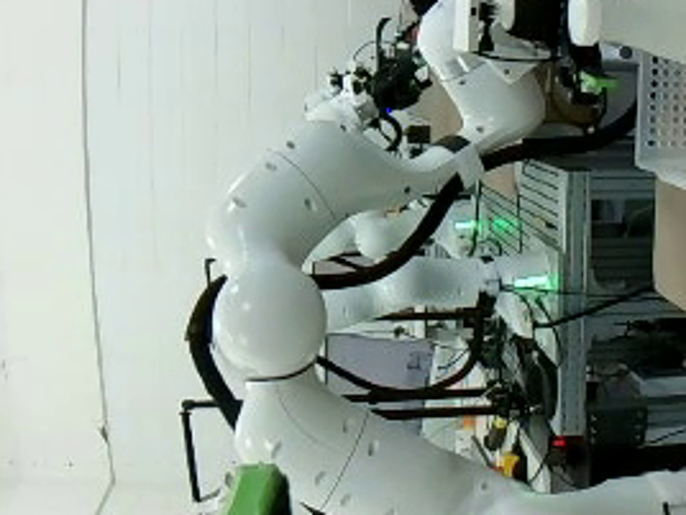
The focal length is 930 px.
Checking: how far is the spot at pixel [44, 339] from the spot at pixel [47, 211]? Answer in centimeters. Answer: 71.6 centimeters
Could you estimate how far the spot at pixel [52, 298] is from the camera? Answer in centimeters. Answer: 501.5 centimeters
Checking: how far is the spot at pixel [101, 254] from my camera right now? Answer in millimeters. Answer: 4997 millimeters
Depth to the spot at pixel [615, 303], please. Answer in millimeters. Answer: 1895 millimeters
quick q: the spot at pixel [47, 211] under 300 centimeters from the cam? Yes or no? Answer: no
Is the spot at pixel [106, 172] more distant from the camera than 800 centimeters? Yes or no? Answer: no
